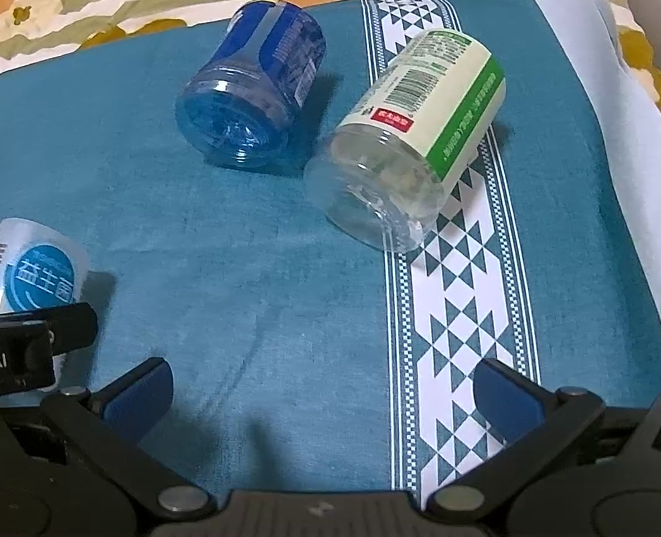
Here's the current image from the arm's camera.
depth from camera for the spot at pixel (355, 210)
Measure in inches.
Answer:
The camera is 9.5 inches from the spot at pixel (355, 210).
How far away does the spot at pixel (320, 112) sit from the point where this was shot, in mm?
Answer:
282 millimeters from the camera.
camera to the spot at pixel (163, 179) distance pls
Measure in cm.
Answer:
About 27.4 centimeters from the camera.
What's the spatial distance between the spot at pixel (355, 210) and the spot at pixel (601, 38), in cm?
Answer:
Close to 19.7 centimeters.
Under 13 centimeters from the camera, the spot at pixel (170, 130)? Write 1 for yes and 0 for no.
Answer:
0
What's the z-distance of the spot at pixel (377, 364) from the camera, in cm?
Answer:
21.5 centimeters from the camera.
